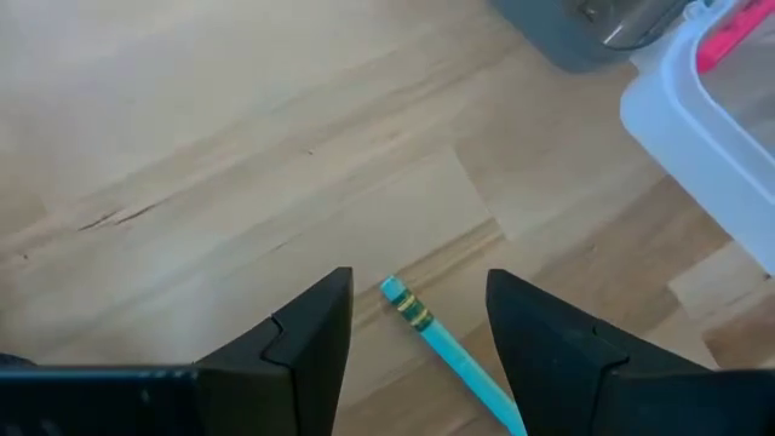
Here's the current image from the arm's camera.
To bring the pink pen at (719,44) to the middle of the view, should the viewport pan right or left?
right
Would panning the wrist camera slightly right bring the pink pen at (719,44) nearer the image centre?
yes
